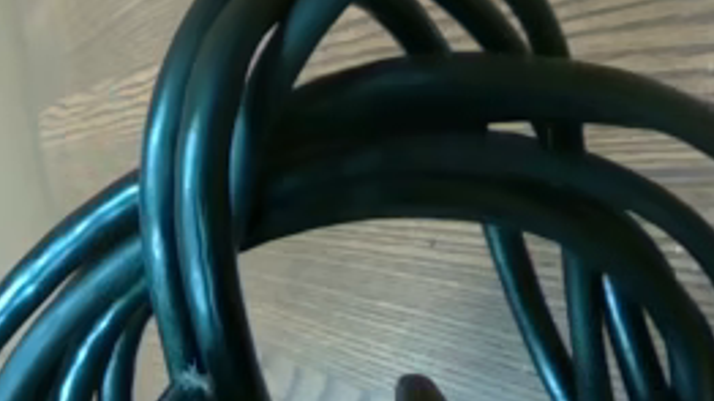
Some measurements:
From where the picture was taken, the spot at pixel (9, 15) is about 84 centimeters away.
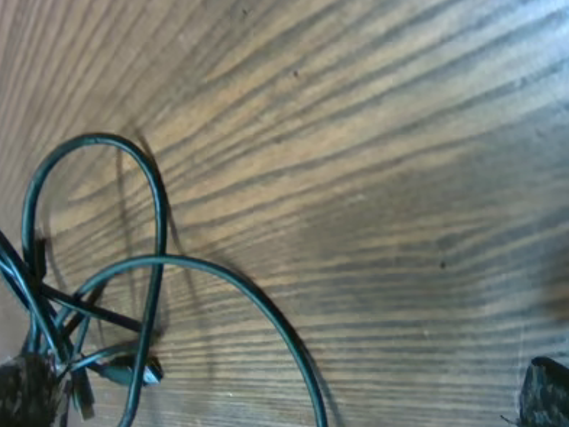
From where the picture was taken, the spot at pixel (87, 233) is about 25 centimeters away.
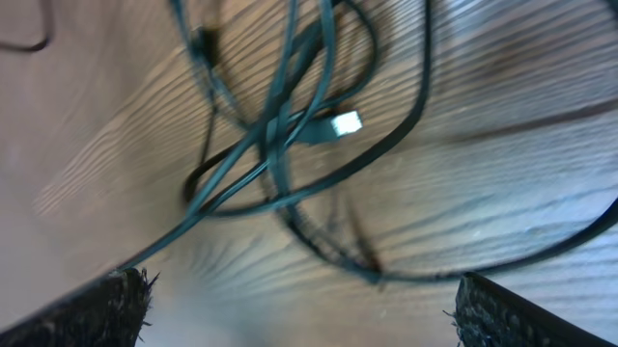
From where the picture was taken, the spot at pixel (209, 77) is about 23 centimeters away.
